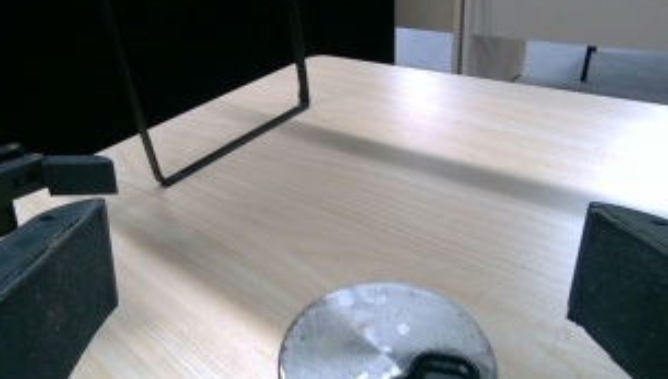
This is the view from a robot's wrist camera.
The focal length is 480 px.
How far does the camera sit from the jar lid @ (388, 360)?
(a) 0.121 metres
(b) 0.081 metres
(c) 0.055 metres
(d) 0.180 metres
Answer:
a
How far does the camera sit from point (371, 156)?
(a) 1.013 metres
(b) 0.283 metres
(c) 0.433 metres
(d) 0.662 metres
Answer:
c
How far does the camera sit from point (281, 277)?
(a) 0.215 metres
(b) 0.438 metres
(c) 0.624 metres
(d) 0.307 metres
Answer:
d
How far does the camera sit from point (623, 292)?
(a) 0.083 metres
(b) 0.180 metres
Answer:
a
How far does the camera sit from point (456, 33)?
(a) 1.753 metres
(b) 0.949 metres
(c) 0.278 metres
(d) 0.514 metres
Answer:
a
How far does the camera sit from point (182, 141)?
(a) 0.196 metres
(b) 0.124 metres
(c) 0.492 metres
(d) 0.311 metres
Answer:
c
